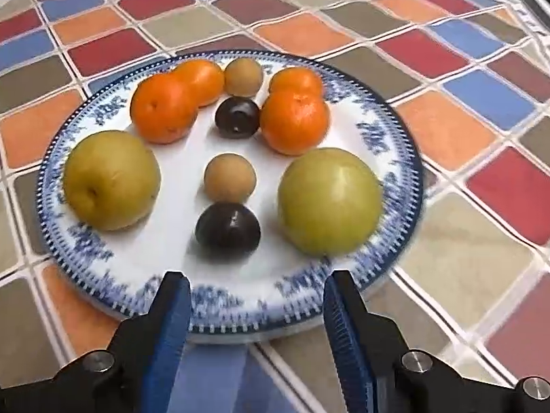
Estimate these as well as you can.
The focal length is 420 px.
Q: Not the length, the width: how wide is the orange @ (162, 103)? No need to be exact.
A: 38 mm
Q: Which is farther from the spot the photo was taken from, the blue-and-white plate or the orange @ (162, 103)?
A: the orange
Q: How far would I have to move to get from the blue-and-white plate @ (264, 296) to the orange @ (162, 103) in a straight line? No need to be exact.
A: 120 mm
